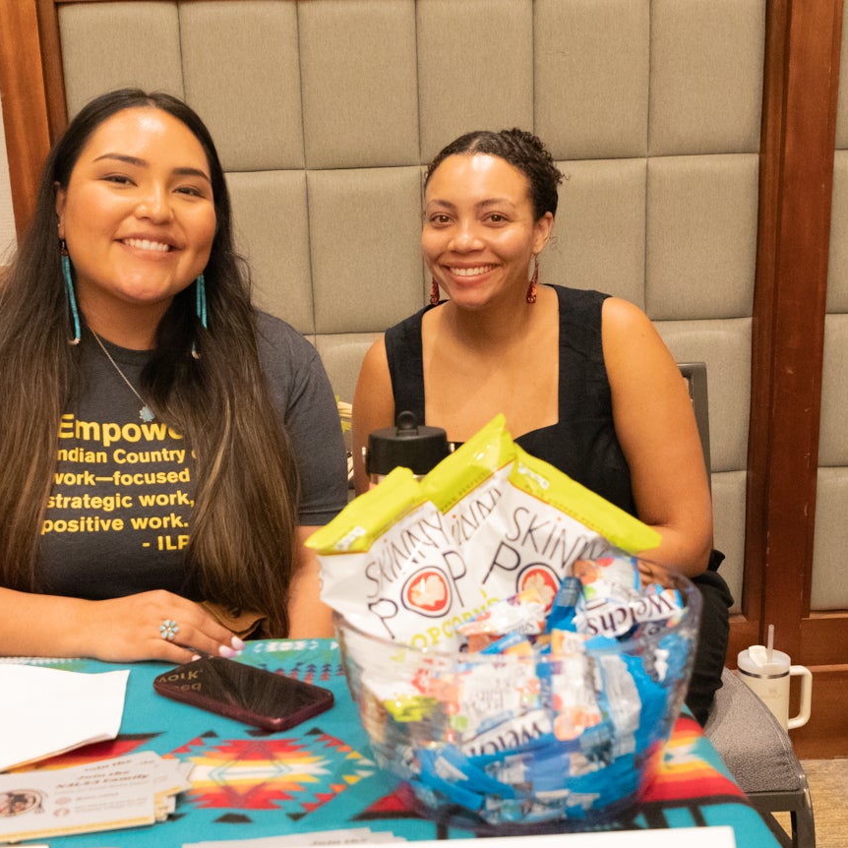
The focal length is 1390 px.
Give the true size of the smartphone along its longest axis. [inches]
5.8

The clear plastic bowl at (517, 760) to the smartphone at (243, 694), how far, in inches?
13.7

